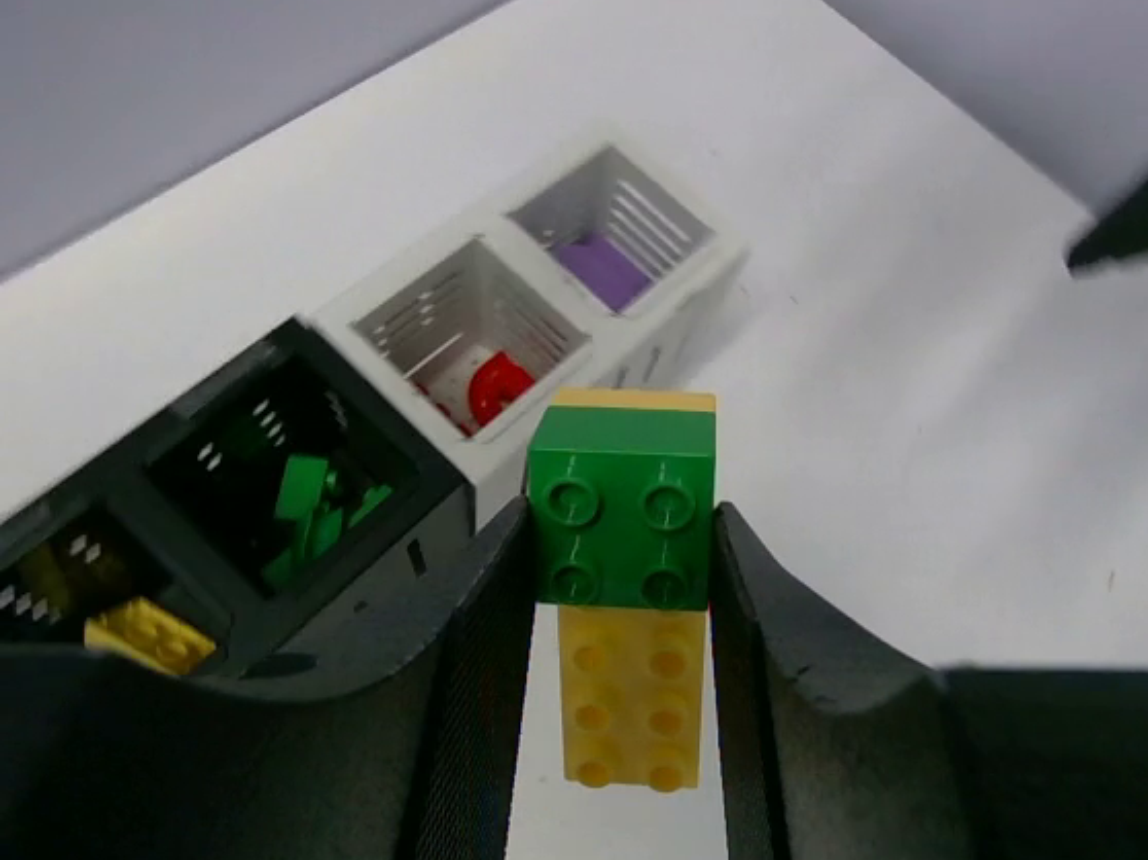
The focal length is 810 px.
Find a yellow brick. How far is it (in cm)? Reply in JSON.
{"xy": [632, 663], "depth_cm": 16.1}
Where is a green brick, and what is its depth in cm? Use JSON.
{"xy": [620, 478], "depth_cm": 13.4}
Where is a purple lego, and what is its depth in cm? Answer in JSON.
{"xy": [591, 258], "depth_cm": 44.8}
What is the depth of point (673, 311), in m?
0.389
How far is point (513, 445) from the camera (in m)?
0.344
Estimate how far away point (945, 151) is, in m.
0.656
